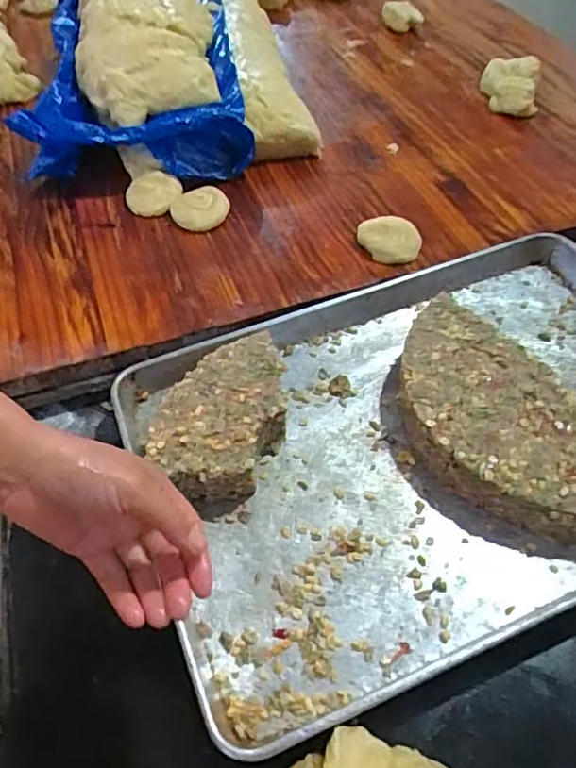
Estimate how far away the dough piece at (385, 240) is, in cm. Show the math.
Edge pixels: (356, 239), (422, 239)
Real size ≈ 8.7 cm
Size in pixels = 422 - 356 = 66 px
Focal length ≈ 580 px
Depth = focal length × real size / size in pixels = 580 × 8.7 / 66 = 76.5 cm
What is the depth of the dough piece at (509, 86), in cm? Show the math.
Edge pixels: (515, 57), (515, 117)
Real size ≈ 10.3 cm
Size in pixels = 117 - 57 = 60 px
Depth = focal length × real size / size in pixels = 580 × 10.3 / 60 = 99.6 cm
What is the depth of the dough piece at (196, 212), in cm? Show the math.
Edge pixels: (169, 209), (230, 209)
Real size ≈ 8.6 cm
Size in pixels = 230 - 169 = 61 px
Depth = focal length × real size / size in pixels = 580 × 8.6 / 61 = 81.8 cm
